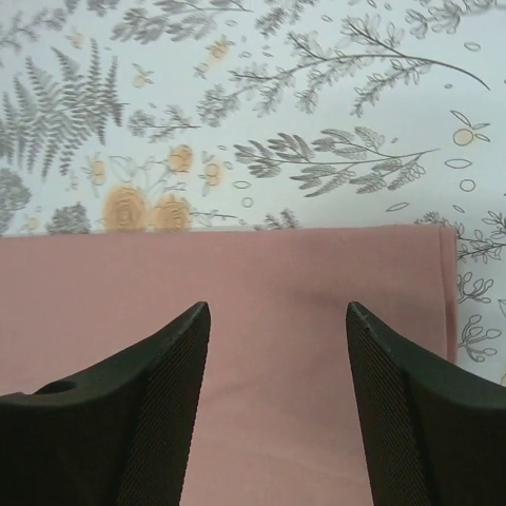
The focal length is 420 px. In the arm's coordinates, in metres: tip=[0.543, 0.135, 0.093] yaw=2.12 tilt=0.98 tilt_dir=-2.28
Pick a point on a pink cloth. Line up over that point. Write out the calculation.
Pink cloth: pixel (38, 308)
Going straight down, the gripper lands at: (338, 299)
Error right in the image: about -0.243 m
Error up in the image: about -0.013 m
Image right, in the arm's axes = (cos(yaw), sin(yaw)) = (cos(2.12), sin(2.12)) = (-0.522, 0.853)
Image up, in the arm's axes = (-sin(yaw), cos(yaw)) = (-0.853, -0.522)
Move = error right * image right + error up * image up = -0.243 * (-0.522, 0.853) + (-0.013) * (-0.853, -0.522) = (0.138, -0.200) m
Goal = tip + move = (0.543, 0.135) + (0.138, -0.200) = (0.681, -0.065) m
Length of the move = sqrt(0.138^2 + (-0.200)^2) = 0.243 m
Lined up to begin with (within 0.02 m)? 0.243 >= 0.02, so no
